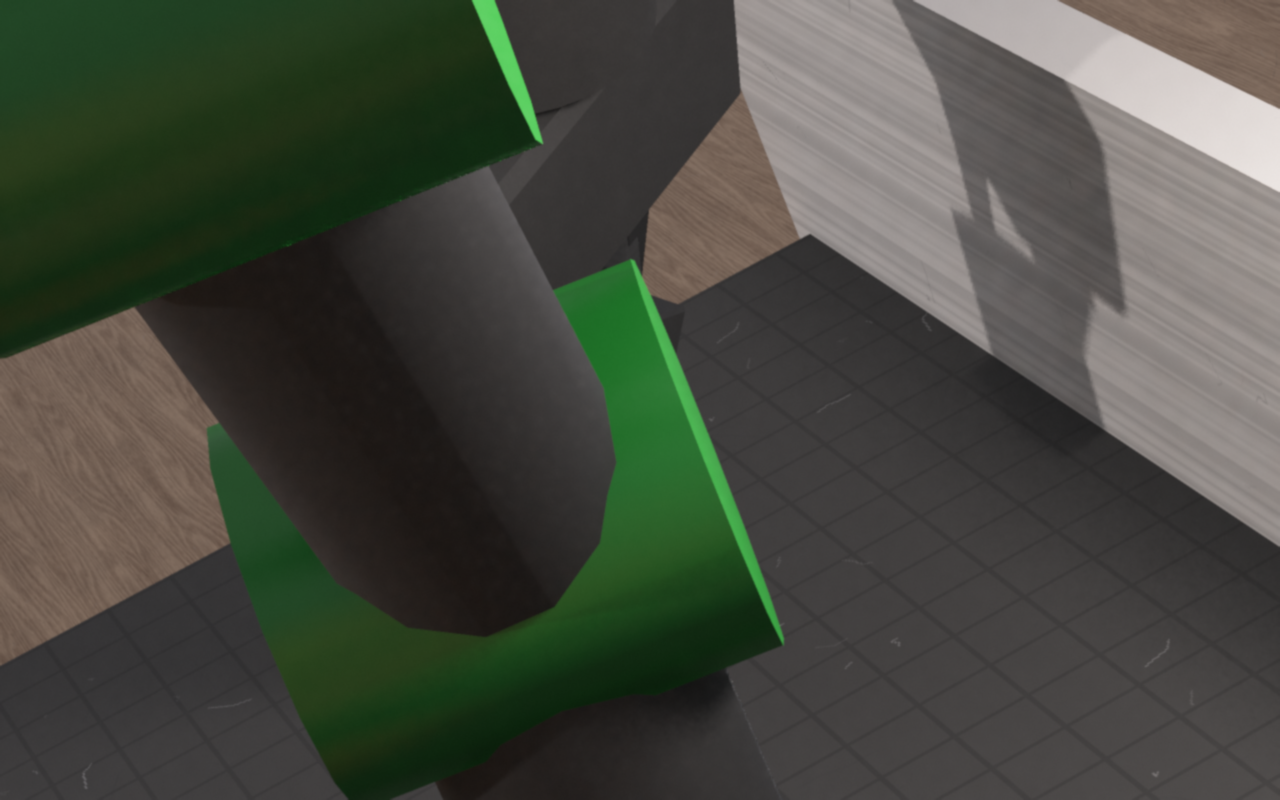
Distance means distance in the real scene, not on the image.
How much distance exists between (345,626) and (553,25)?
0.822 feet

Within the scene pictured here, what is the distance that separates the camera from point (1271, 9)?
11.407 feet

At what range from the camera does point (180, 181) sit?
53.2cm

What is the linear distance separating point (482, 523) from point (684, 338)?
584 mm

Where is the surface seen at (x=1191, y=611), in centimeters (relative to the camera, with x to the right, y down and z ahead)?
(12.7, 4.9, 101.7)

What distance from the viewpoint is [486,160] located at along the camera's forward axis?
0.550m

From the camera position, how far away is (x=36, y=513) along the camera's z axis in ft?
11.479

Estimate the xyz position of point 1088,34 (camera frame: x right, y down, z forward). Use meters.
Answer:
(0.104, -0.084, 1.021)

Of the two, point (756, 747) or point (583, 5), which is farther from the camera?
point (583, 5)

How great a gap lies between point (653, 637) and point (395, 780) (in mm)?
49

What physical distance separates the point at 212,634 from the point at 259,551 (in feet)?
1.631

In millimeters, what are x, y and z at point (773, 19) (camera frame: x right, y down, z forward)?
(36, -103, 1196)

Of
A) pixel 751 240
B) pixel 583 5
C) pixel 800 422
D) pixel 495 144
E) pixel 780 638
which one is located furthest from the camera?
pixel 751 240

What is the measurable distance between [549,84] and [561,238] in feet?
0.126

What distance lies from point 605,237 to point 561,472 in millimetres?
305

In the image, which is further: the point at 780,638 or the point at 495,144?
the point at 780,638

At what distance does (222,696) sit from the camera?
1153 mm

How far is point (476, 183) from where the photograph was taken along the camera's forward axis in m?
0.606

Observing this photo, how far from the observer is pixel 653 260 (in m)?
3.490

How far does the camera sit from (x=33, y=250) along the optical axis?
534mm

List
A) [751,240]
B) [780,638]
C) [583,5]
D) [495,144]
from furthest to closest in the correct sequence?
1. [751,240]
2. [583,5]
3. [780,638]
4. [495,144]

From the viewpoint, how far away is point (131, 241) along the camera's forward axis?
1.762 ft
